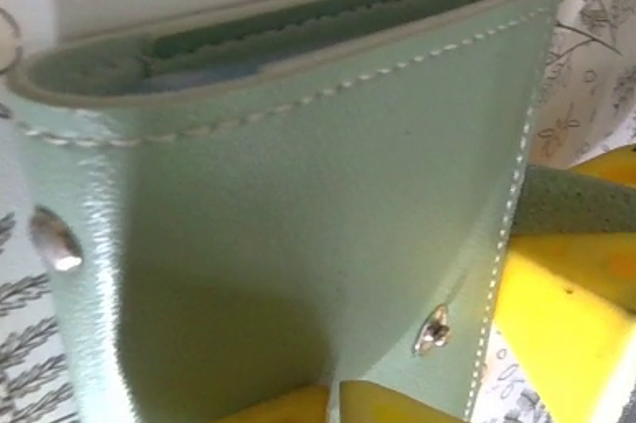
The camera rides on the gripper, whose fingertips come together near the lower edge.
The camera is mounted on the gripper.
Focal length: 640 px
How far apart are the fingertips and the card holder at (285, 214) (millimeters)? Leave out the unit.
37
